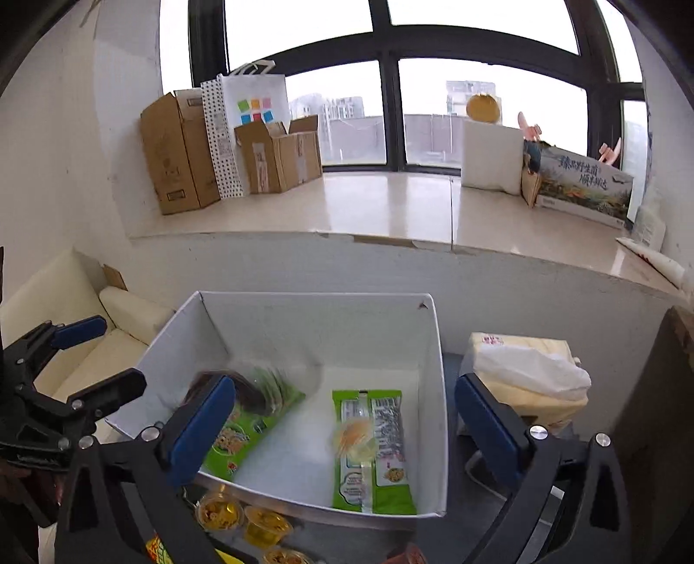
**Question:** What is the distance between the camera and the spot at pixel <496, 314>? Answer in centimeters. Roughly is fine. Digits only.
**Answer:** 35

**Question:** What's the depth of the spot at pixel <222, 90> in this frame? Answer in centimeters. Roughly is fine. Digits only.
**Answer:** 51

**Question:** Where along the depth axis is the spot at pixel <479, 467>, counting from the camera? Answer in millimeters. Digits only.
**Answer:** 189

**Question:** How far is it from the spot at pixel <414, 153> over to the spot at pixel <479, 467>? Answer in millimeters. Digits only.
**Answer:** 871

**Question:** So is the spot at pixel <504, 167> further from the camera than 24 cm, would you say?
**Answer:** yes

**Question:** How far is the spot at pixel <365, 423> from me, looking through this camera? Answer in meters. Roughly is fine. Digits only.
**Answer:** 0.26

